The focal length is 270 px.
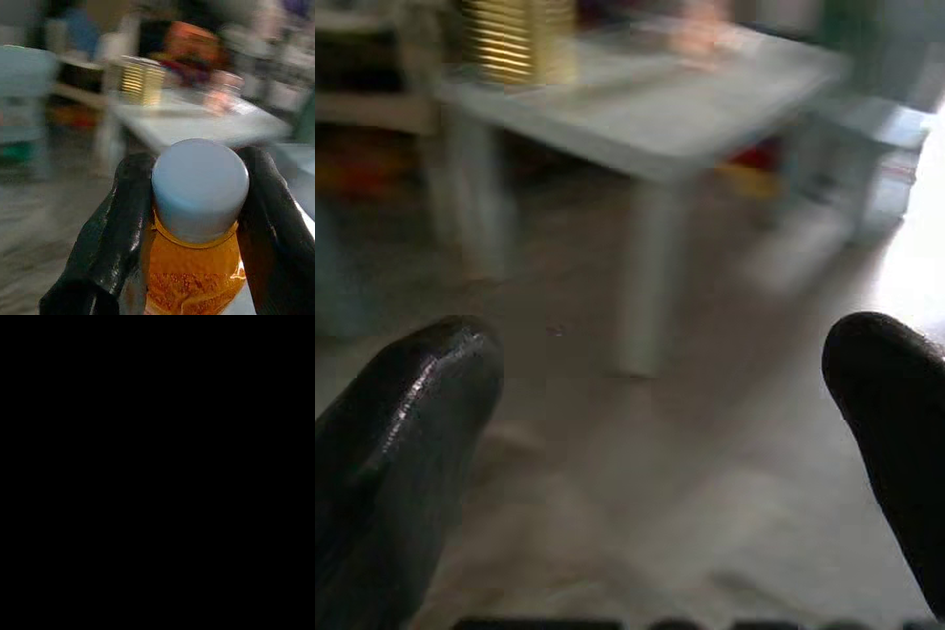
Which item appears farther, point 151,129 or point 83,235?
point 151,129

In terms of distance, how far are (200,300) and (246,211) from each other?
0.039m

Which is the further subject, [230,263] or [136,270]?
[230,263]

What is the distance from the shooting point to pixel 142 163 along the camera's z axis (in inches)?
3.24

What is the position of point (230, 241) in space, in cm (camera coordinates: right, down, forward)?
(2.4, 2.7, 8.5)

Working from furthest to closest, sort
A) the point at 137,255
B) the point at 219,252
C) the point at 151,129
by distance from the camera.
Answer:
1. the point at 151,129
2. the point at 219,252
3. the point at 137,255

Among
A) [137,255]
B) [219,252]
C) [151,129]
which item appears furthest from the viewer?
[151,129]

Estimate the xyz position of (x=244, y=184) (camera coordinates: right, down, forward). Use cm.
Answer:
(2.4, 0.8, 7.3)

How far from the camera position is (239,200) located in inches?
2.79

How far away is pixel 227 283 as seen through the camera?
0.092m

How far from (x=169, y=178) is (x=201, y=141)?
0.058ft

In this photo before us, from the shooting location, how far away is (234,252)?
8.8 cm

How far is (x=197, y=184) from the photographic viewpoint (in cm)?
7.2

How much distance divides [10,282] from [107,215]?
1.103m

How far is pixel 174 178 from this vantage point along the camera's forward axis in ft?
0.245

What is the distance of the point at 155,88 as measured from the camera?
1.120 m

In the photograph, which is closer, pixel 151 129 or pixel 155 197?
pixel 155 197

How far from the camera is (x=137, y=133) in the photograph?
992 millimetres

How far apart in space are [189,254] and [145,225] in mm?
28

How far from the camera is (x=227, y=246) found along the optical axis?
8.5cm

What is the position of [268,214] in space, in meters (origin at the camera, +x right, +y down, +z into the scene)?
(0.027, 0.014, 0.063)

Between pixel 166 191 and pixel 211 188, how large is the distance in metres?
0.012

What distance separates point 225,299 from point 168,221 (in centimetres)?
4.4
